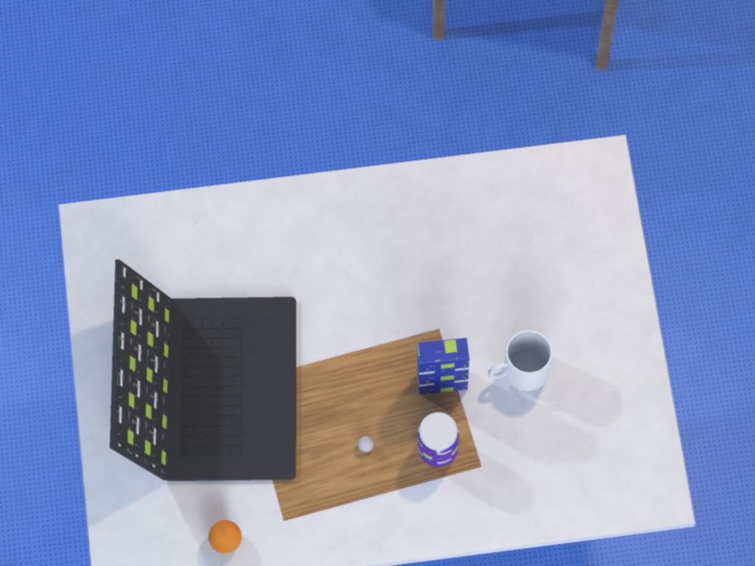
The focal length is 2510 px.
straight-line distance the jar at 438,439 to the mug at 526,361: 0.3 m
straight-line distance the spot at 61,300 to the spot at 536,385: 1.4 m
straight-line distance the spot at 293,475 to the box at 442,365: 0.3 m
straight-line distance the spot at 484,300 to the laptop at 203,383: 0.5 m
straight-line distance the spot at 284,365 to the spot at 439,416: 0.3 m
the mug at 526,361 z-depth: 4.6 m
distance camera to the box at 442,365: 4.5 m
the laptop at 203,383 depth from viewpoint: 4.6 m
